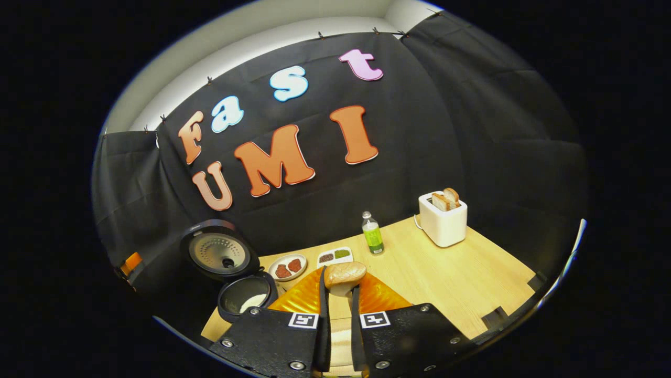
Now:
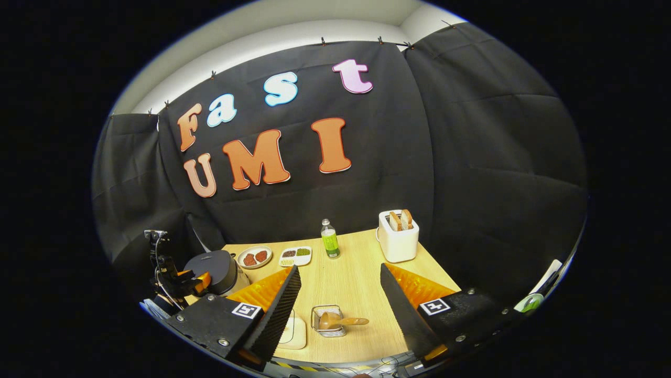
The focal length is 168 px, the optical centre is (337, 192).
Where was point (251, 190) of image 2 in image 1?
[272, 194]
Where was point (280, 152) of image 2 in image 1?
[300, 148]
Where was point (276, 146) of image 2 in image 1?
[295, 142]
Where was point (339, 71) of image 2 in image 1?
[347, 61]
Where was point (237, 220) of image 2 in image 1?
[260, 229]
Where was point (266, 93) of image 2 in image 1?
[274, 89]
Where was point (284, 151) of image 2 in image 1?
[305, 147]
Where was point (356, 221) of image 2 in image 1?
[390, 212]
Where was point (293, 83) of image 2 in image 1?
[302, 76]
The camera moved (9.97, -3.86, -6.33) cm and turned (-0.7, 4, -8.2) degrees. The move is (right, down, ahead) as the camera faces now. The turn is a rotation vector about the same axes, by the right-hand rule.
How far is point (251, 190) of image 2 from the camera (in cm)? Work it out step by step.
In image 1: (272, 194)
Lens distortion: too large to triangulate
Depth ≈ 85.2 cm
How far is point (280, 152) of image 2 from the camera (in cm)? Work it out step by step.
In image 1: (300, 148)
Lens distortion: too large to triangulate
Depth ≈ 79.8 cm
